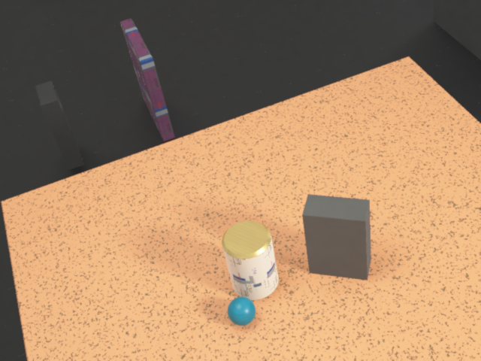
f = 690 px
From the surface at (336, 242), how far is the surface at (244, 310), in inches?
7 inches

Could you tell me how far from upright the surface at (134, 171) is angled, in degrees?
90°

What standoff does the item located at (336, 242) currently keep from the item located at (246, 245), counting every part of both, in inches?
2 inches

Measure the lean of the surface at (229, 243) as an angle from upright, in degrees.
89°

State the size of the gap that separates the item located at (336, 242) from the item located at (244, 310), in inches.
4 inches

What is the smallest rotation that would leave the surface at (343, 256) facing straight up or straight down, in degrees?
90°

